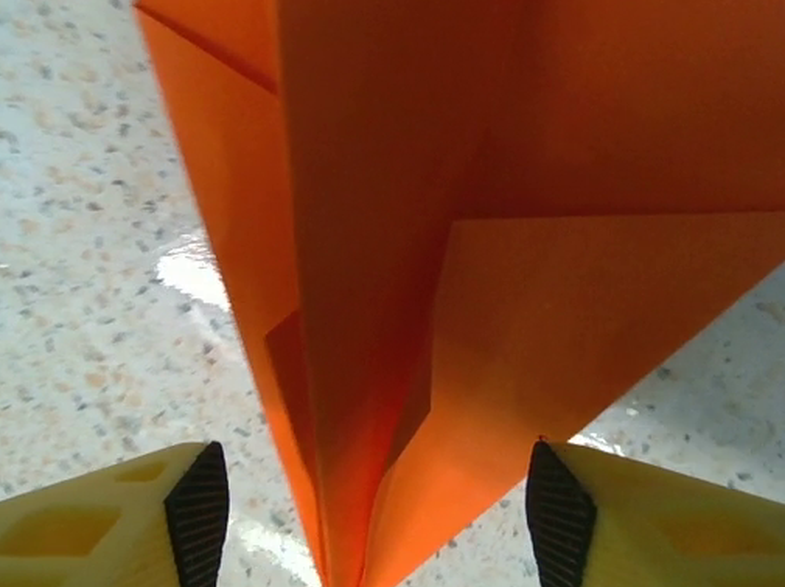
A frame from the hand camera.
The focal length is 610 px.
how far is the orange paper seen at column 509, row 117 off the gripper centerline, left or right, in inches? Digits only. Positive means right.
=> +0.8
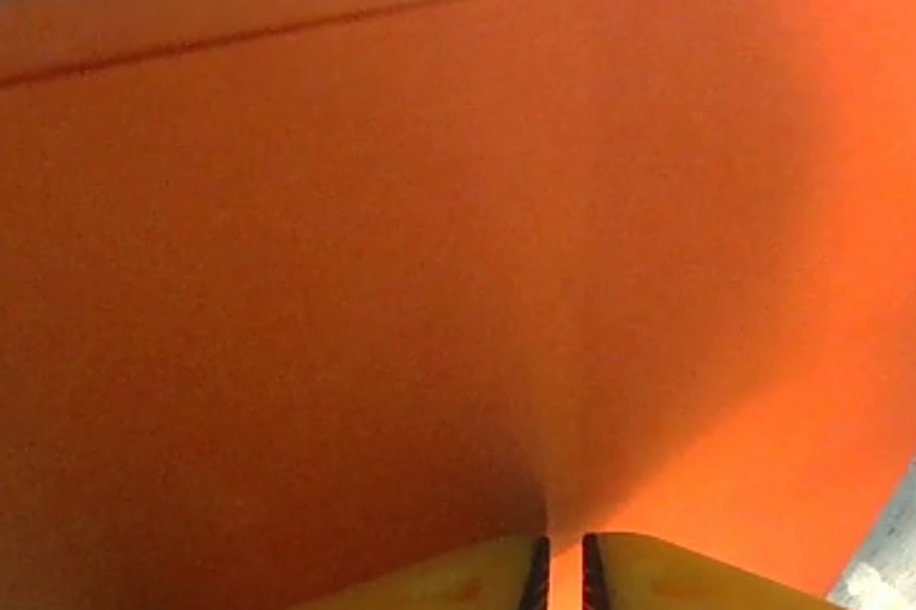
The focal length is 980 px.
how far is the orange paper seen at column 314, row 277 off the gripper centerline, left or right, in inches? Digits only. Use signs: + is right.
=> -0.5
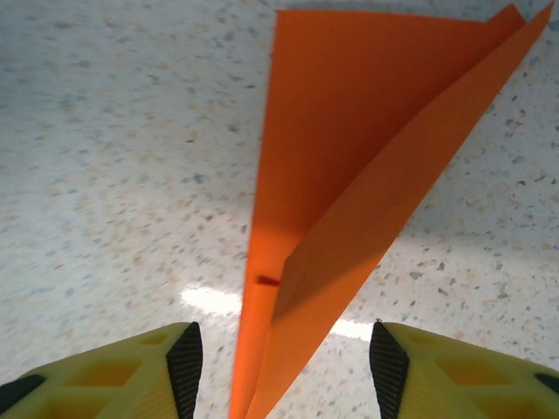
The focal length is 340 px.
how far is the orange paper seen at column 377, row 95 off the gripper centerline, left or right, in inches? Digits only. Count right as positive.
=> +1.3
